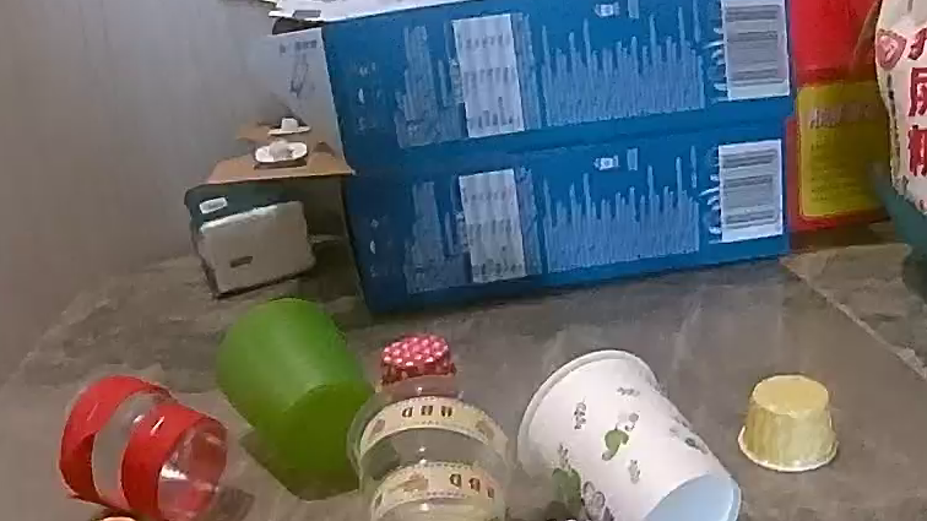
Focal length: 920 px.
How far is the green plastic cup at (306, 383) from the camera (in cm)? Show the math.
Actual size ~ 6.1 cm
Edges: (250, 424), (350, 351)
Size in the image = sqrt((350 - 250)**2 + (424 - 351)**2) = 124 px
Depth = focal length * actual size / size in the image = 920 * 6.1 / 124 = 45.3 cm
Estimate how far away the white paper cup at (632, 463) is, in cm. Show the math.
Actual size ~ 5.1 cm
Edges: (588, 511), (679, 414)
Size in the image = sqrt((679 - 588)**2 + (511 - 414)**2) = 133 px
Depth = focal length * actual size / size in the image = 920 * 5.1 / 133 = 35.3 cm
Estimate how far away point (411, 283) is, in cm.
60.9
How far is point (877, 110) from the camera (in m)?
0.58
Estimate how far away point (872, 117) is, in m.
0.58
